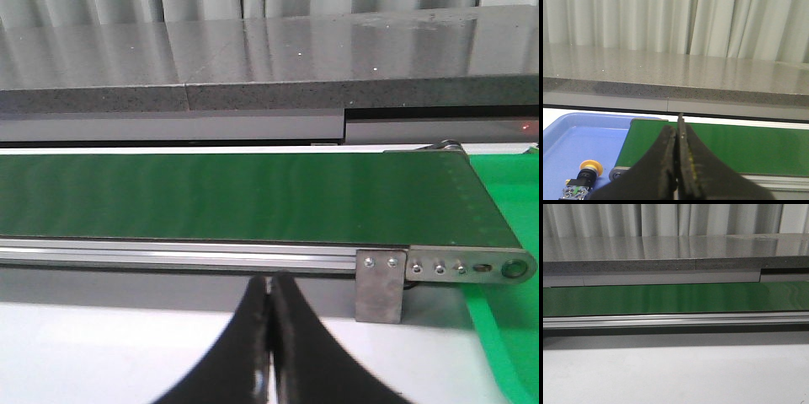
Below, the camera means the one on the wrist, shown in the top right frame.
How far is the button located at (582,179) from where the picture was taken, in cm? Format: JSON -> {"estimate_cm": 31.5}
What's the additional depth of pixel (705,114) compared with pixel (787,167), in cm? Format: JSON -> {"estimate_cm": 30.2}
Am I right that the green conveyor belt located at (730,144) is closer to the camera than the blue tray located at (580,137), or not? Format: JSON -> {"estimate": true}
Which is nearest the camera out of pixel (688,26) and pixel (703,175)? Format: JSON -> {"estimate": "pixel (703,175)"}
If you measured straight from the blue tray located at (580,137) to the green conveyor belt located at (730,144) with a ruler, what would you get, in cm? Format: JSON -> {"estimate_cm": 32.5}
Estimate how far from the lens pixel (556,40) is. (Unit: cm) Format: JSON -> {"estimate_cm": 105.2}
Which object lies further away from the lens, pixel (698,155) or pixel (680,119)? Format: JSON -> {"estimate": "pixel (680,119)"}
